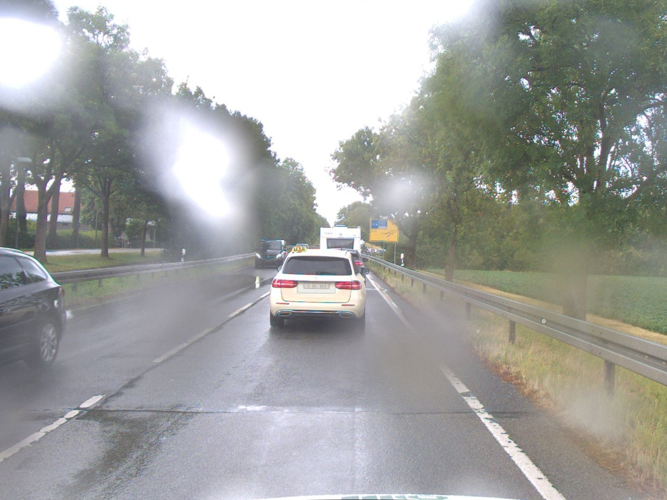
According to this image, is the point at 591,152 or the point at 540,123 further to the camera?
the point at 591,152

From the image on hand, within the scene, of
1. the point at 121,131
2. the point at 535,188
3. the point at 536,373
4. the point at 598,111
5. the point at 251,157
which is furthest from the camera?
the point at 251,157

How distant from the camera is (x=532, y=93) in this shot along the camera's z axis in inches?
501

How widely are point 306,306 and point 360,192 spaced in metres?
40.1

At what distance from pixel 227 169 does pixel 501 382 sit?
132 ft

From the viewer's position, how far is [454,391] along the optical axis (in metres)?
7.44

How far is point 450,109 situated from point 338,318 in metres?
5.20

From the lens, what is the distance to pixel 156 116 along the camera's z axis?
42.2m

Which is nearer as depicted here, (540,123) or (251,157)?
(540,123)

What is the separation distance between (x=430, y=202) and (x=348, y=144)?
71.9 feet

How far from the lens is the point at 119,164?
3845cm

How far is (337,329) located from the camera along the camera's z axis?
12.3 m

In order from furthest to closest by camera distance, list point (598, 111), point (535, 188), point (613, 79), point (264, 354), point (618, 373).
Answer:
point (535, 188)
point (598, 111)
point (613, 79)
point (264, 354)
point (618, 373)

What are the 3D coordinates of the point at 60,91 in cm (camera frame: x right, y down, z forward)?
(-1224, -679, 3069)

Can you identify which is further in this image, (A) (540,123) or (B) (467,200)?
(B) (467,200)

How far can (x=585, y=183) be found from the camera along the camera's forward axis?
46.1 feet

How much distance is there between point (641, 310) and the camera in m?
29.7

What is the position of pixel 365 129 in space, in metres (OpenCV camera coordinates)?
(2.50, -8.96, 52.35)

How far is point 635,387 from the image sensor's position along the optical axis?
6991 millimetres

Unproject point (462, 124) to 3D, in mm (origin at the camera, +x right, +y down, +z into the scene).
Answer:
(2916, -2701, 15124)

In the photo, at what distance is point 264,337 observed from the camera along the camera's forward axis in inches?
462

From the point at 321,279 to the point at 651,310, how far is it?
22699mm

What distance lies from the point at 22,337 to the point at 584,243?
9930 millimetres
